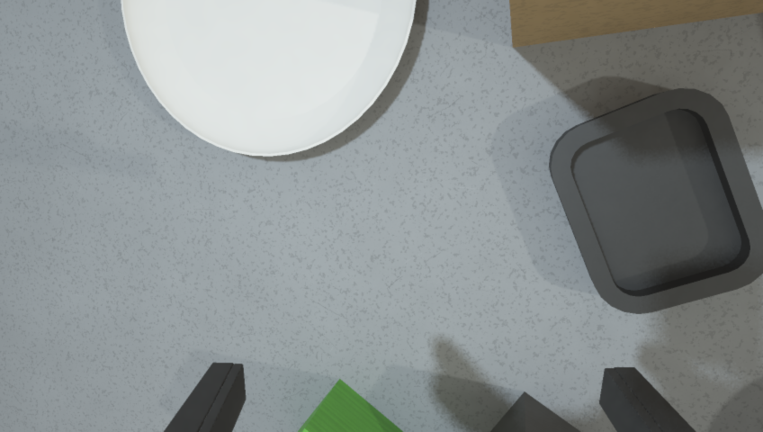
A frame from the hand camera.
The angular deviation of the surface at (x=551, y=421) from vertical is 0°.
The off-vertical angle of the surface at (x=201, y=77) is 90°.
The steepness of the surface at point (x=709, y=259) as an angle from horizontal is 0°.
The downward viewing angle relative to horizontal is 72°.
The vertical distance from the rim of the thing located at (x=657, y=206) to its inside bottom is 0.9cm.
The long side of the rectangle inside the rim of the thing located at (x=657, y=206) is 7.2cm.
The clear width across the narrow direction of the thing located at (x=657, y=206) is 5.4cm.
